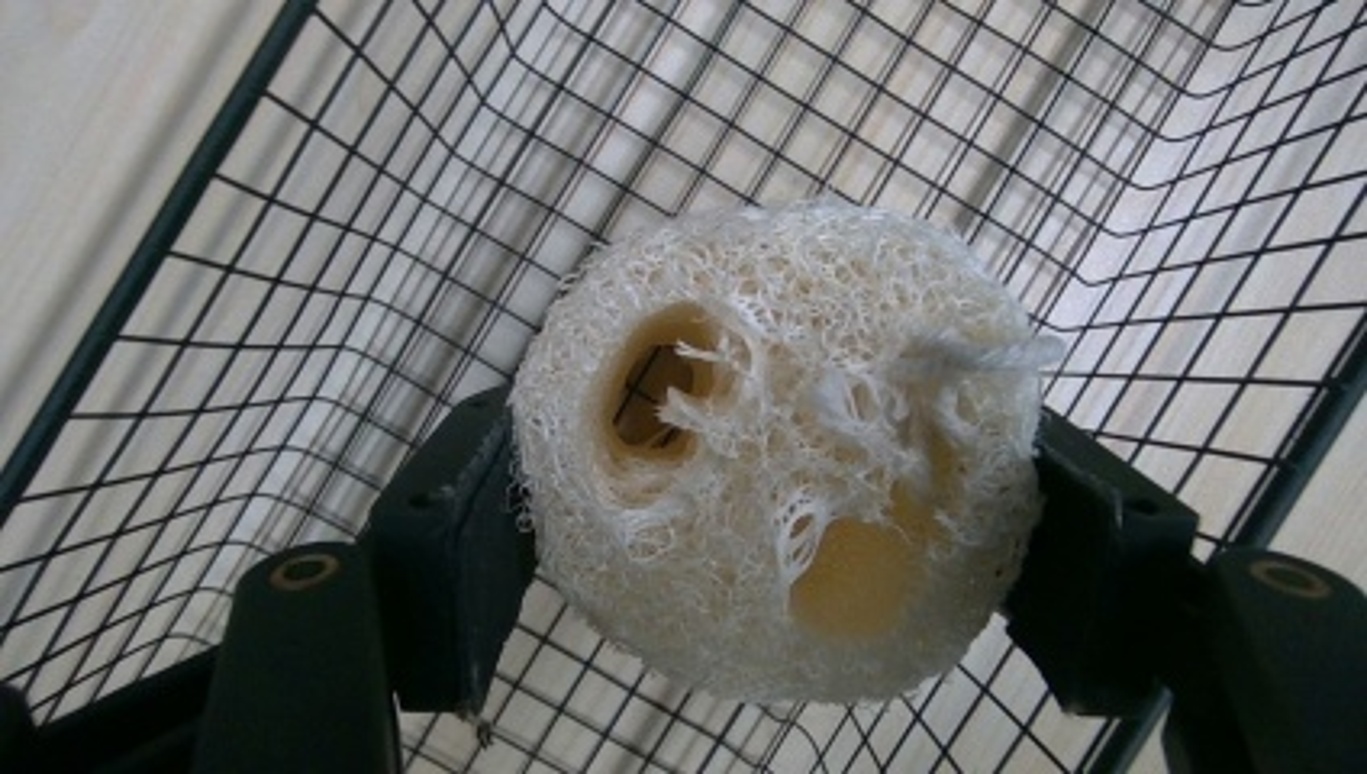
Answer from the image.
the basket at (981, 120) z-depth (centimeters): 16.9
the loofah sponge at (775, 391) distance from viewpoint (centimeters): 7.5
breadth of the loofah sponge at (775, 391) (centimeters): 5.9
